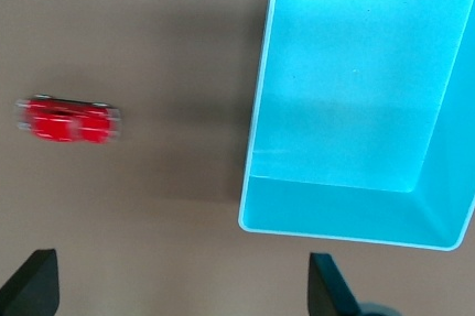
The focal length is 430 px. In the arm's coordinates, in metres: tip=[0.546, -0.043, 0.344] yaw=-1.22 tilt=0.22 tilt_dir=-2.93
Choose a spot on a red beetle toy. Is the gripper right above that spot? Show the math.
Red beetle toy: pixel (52, 118)
Going straight down, the gripper lands at: (211, 62)
Gap right in the image: about -0.187 m
Gap up in the image: about -0.059 m
Image right, in the arm's axes = (cos(yaw), sin(yaw)) = (cos(-1.22), sin(-1.22)) = (0.344, -0.939)
Image up, in the arm's axes = (-sin(yaw), cos(yaw)) = (0.939, 0.344)
Move = gap right * image right + gap up * image up = -0.187 * (0.344, -0.939) + (-0.059) * (0.939, 0.344) = (-0.120, 0.155) m
Target = tip + move = (0.546, -0.043) + (-0.120, 0.155) = (0.426, 0.112) m
Distance to move = sqrt((-0.120)^2 + 0.155^2) = 0.196 m
Lined up (within 0.02 m)? 0.196 >= 0.02, so no
